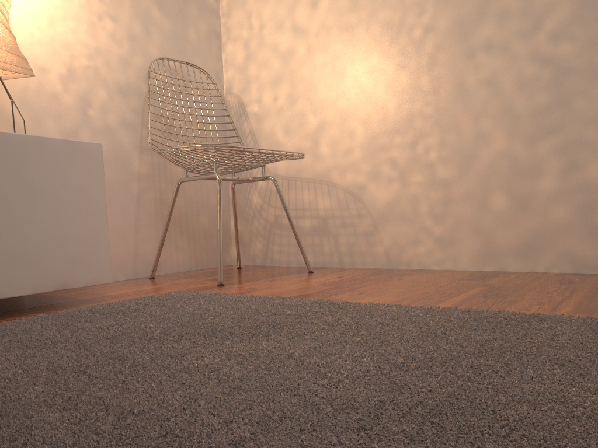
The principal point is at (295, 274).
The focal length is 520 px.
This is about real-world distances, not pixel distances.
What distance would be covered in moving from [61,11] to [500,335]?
5.94 ft

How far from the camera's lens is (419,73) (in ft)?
6.40

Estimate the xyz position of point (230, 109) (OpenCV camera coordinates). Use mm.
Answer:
(-308, -789, 2476)

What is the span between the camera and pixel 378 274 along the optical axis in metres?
1.91

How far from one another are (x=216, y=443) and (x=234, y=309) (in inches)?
27.4

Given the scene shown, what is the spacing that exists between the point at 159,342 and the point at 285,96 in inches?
68.5

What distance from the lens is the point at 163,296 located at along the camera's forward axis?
1370 mm

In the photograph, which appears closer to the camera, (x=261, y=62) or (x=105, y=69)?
(x=105, y=69)

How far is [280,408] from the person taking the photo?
53 cm

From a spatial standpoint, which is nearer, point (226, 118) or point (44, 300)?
point (44, 300)

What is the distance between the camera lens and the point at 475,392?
0.55m

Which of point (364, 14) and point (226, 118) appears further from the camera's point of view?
point (226, 118)

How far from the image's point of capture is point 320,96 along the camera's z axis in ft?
7.20

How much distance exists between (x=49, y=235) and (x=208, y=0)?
160cm

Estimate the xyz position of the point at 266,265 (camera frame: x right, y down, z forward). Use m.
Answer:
(-0.14, -0.04, 2.46)

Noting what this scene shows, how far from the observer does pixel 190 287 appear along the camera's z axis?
1.71 metres

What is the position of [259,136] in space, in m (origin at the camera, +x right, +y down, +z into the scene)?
(-0.17, -0.64, 2.40)

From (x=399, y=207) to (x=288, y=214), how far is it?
44 centimetres

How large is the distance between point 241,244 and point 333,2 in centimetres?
113

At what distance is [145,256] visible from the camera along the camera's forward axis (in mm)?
2122

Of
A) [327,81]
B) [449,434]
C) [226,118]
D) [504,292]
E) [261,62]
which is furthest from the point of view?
[226,118]

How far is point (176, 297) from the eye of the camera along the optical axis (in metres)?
1.34

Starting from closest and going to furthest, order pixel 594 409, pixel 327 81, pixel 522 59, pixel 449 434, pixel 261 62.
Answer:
pixel 449 434 → pixel 594 409 → pixel 522 59 → pixel 327 81 → pixel 261 62
